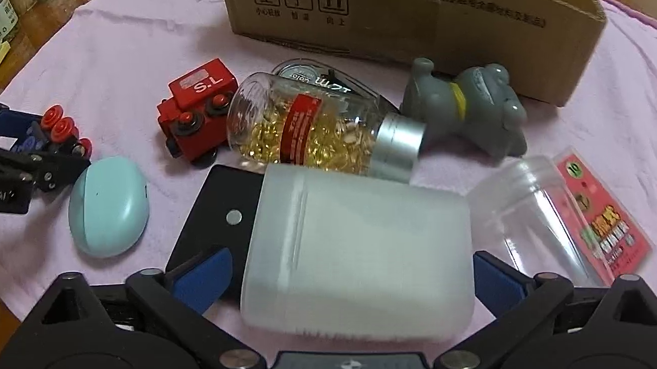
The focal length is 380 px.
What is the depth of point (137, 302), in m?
0.074
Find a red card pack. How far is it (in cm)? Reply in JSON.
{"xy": [621, 240], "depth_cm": 16.1}
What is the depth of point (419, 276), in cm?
12.3
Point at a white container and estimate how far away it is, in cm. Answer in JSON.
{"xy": [351, 256], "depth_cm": 12.3}
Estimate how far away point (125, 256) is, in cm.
16.4
